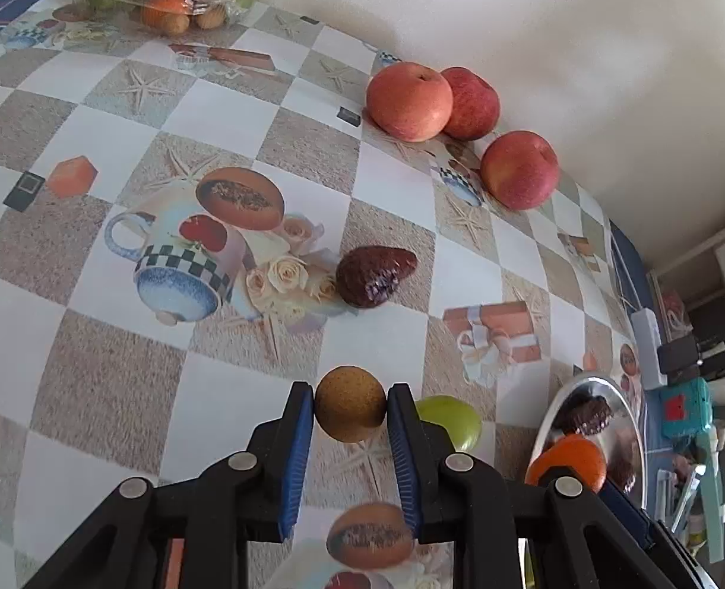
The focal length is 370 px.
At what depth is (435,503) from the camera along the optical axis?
0.221 ft

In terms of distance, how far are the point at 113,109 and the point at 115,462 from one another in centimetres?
20.9

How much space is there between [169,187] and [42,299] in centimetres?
9.4

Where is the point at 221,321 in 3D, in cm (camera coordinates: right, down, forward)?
(-6.9, 1.3, 17.1)

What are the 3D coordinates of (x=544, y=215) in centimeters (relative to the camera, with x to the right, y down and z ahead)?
(21.7, -9.3, 38.9)

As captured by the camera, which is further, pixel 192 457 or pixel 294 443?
pixel 192 457

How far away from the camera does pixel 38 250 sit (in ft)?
0.43

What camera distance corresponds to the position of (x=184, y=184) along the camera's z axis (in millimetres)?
184

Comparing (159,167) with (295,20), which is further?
(295,20)

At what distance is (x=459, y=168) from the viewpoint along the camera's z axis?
327 millimetres

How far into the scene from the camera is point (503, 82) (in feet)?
1.23

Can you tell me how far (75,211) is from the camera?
147mm

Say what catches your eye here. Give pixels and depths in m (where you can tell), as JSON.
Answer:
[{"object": "small round brown fruit", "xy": [350, 402], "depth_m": 0.115}, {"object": "green fruit", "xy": [450, 420]}]

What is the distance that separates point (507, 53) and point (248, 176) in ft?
1.15

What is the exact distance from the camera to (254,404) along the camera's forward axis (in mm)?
164

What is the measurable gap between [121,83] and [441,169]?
27.1 centimetres

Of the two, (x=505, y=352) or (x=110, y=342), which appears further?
(x=505, y=352)

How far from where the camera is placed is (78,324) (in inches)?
5.24
